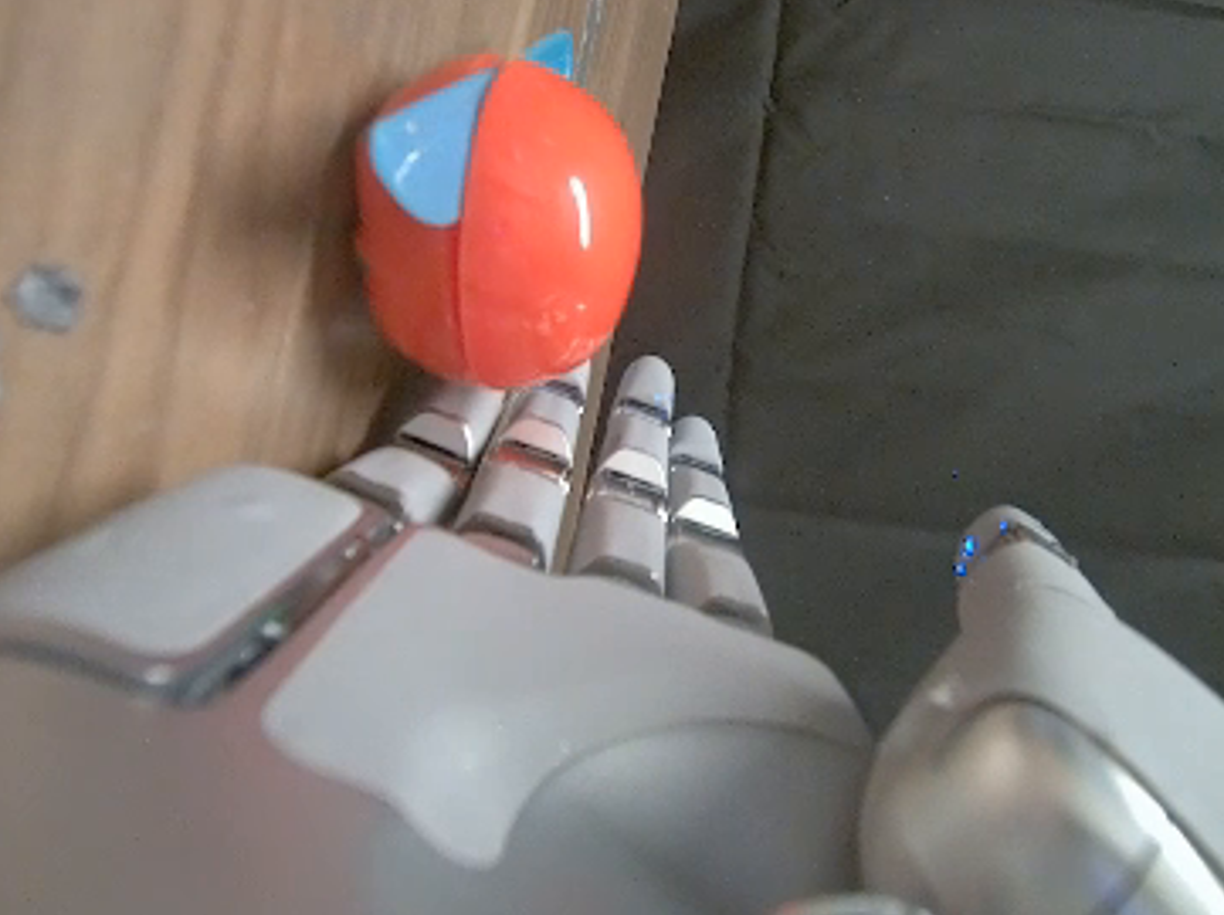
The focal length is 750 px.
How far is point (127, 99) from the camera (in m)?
0.078
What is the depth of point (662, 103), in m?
0.553
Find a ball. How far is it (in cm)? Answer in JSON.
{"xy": [500, 215], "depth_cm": 11.4}
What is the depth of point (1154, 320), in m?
0.561
